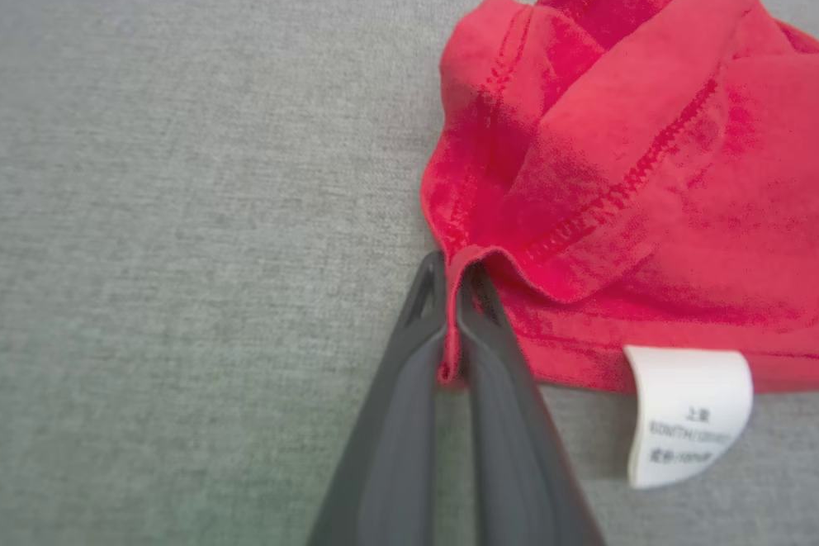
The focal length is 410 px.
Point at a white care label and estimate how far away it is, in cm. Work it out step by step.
Position in the image: (688, 414)
Opposite edges: (688, 350), (691, 477)
Span in pixels = √((691 - 688)² + (477 - 350)²) = 127 px
Physical span ≈ 2.7 cm
Depth = focal length × physical span / span in pixels = 410 × 2.7 / 127 = 8.7 cm
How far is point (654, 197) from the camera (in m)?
0.094
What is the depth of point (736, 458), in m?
0.095
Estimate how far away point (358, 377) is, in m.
0.091
